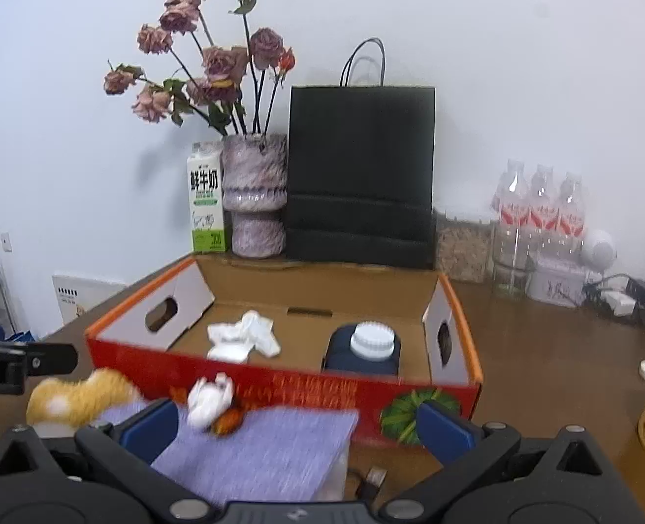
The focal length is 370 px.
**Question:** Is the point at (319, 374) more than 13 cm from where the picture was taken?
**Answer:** yes

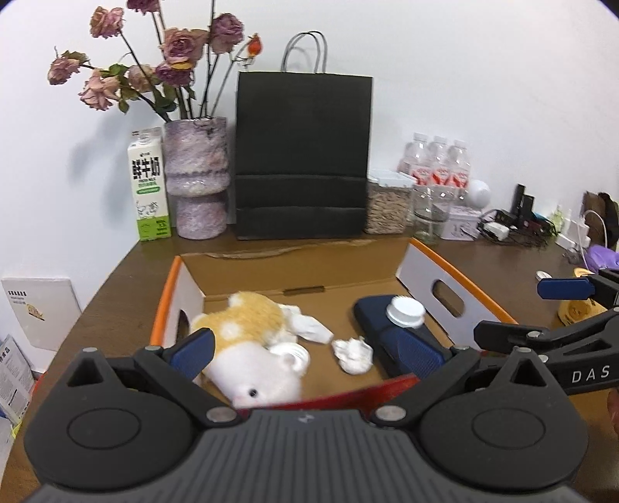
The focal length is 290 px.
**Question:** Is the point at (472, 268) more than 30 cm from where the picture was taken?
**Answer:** yes

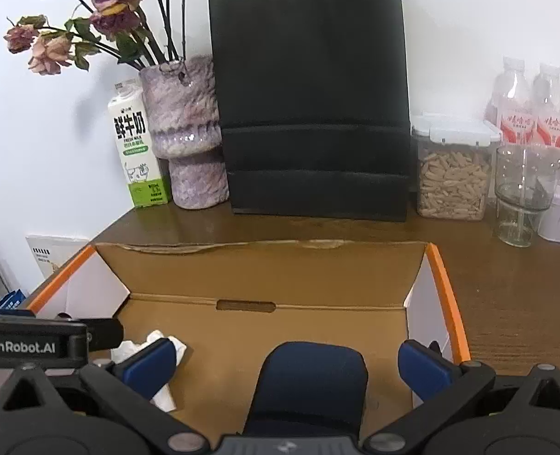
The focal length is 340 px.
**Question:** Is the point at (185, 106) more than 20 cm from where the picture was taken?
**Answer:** yes

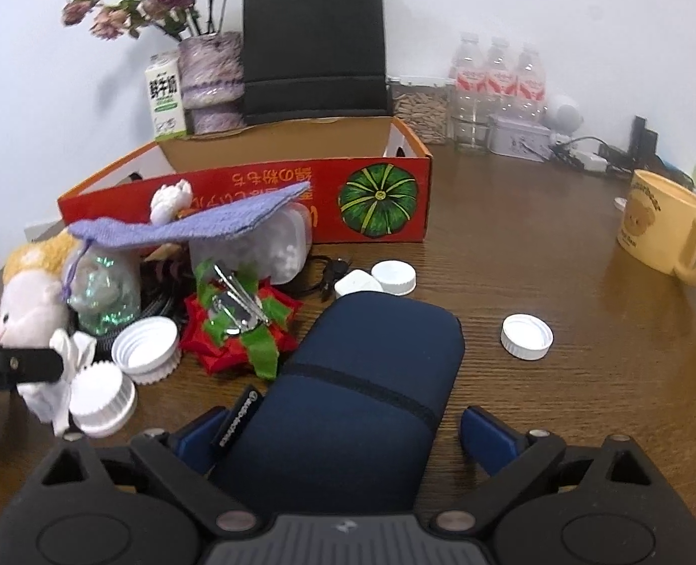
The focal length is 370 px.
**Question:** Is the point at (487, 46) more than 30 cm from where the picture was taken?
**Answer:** yes

